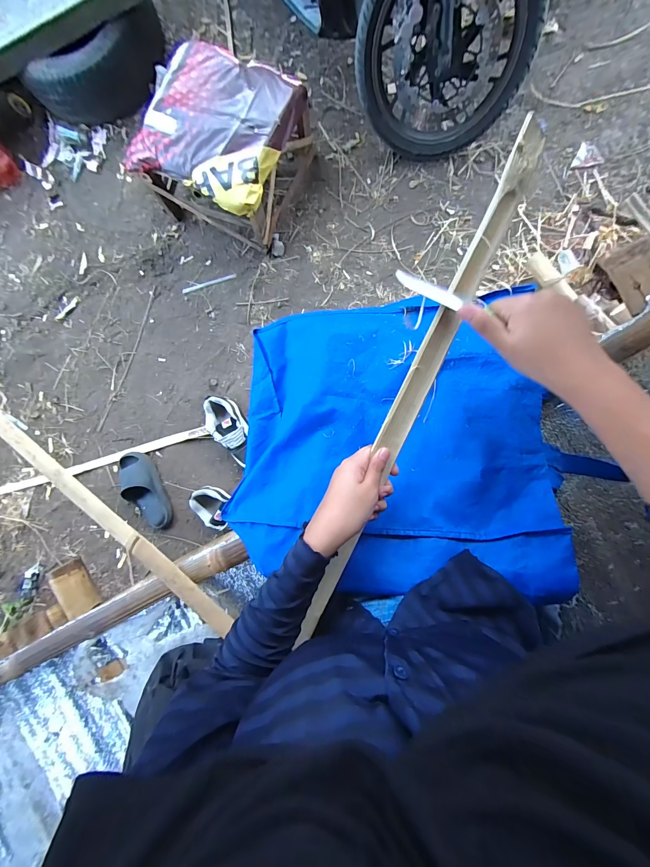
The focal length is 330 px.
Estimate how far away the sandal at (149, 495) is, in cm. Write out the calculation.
Edge pixels: (127, 453), (159, 530)
Physical span: about 28.8 cm
Span in the image = sqrt((159 - 127)^2 + (530 - 453)^2) = 83 px
Distance = focal length * physical span / span in the image = 330 * 28.8 / 83 = 114.5 cm
